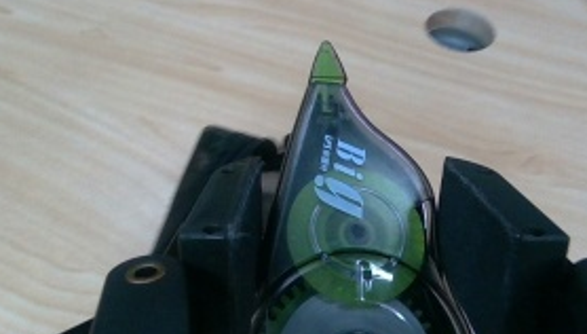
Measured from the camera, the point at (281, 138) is 273 millimeters away.
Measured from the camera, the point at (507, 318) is 71 millimeters away.
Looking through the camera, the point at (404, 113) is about 284 millimeters away.
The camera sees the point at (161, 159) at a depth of 266 millimeters.
